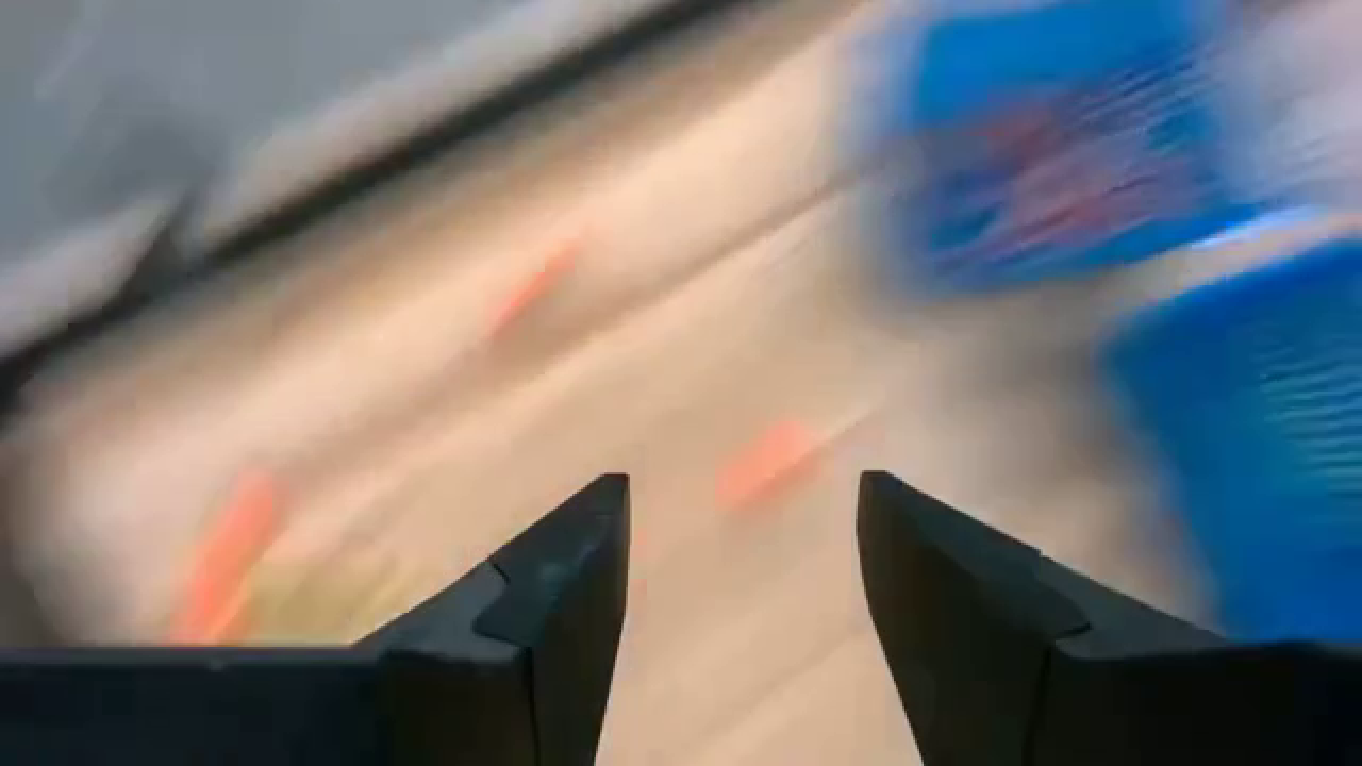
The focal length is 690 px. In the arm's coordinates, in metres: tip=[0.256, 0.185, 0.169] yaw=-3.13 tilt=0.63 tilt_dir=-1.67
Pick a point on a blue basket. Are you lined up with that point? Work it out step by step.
Blue basket: at (1237, 360)
Going straight down, the gripper lands at: (678, 554)
Gap right in the picture ≈ 0.242 m
Gap up in the picture ≈ 0.081 m
Picture right, in the arm's axes = (cos(yaw), sin(yaw)) = (cos(-3.13), sin(-3.13)) = (-1.000, -0.012)
Picture up, in the arm's axes = (-sin(yaw), cos(yaw)) = (0.012, -1.000)
Move = gap right × picture right + gap up × picture up = 0.242 × (-1.000, -0.012) + 0.081 × (0.012, -1.000) = (-0.241, -0.084) m
Target = tip + move = (0.256, 0.185) + (-0.241, -0.084) = (0.015, 0.101) m
Distance to move = √((-0.241)² + (-0.084)²) = 0.255 m
Lined up (within 0.02 m)? 0.255 ≥ 0.02, so no
